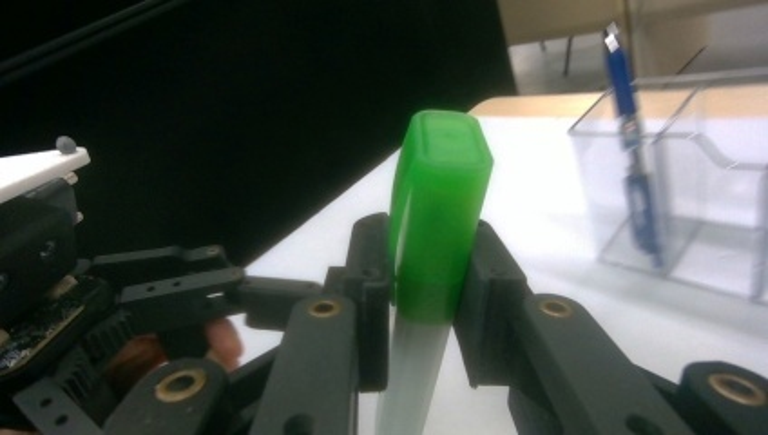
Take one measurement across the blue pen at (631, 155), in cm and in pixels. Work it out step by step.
Real size ≈ 13.7 cm
Edges: (608, 28), (650, 256)
Apparent size = √((650 - 608)² + (256 - 28)²) = 232 px
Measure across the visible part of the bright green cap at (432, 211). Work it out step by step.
Real size ≈ 4.7 cm
Edges: (406, 316), (458, 112)
Apparent size = √((458 - 406)² + (316 - 112)²) = 211 px
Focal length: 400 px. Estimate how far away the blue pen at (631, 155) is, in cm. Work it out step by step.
Depth = focal length × real size / apparent size = 400 × 13.7 / 232 = 23.6 cm
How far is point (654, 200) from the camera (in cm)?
20.8
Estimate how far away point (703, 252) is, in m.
0.208
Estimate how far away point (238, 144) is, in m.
0.938
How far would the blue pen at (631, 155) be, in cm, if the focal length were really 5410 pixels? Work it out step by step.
Depth = focal length × real size / apparent size = 5410 × 13.7 / 232 = 319.5 cm
